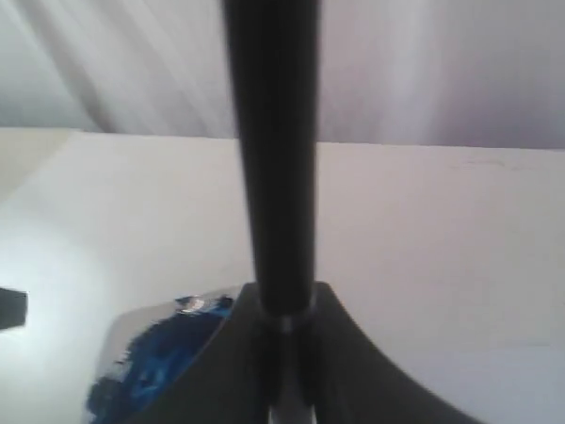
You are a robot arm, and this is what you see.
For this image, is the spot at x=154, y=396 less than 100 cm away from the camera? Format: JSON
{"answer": true}
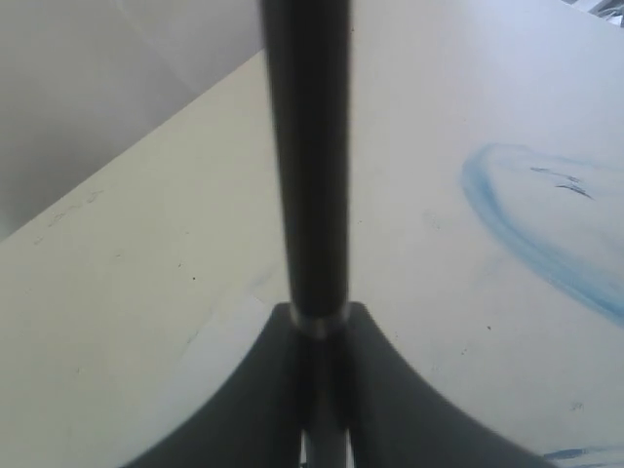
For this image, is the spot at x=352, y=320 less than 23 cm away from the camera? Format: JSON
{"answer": true}
